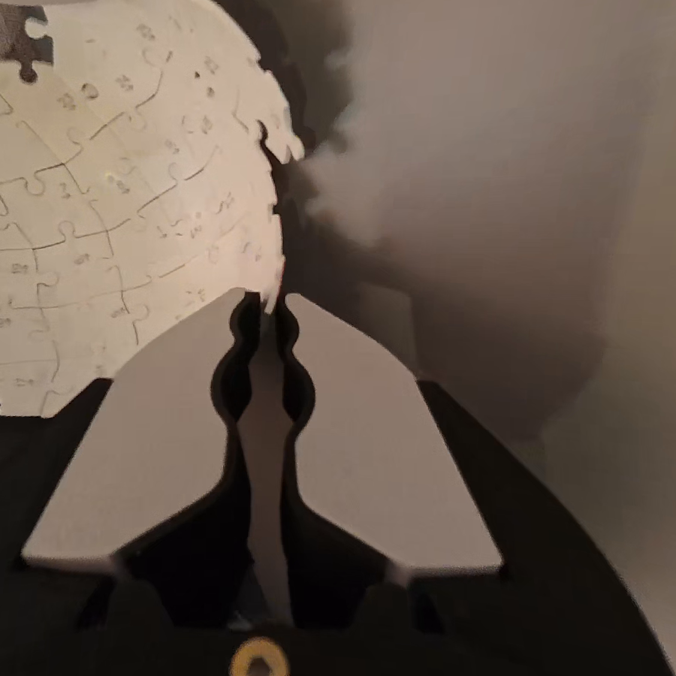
What distance separates the spot at 127,283 from the camera? Report lengths in millimetres. Digits only.
165
Is the spot at 111,293 at a shallower depth than the spot at 586,643?
no
what's the real distance the spot at 254,216 to the spot at 127,283
Report lengths in millimetres. Digits only.
58
Who is nearer to the camera, the spot at 274,597 or the spot at 325,138?
spot at 325,138
What's the depth to the spot at 254,216? Report lengths in millimetres. Digits only.
143
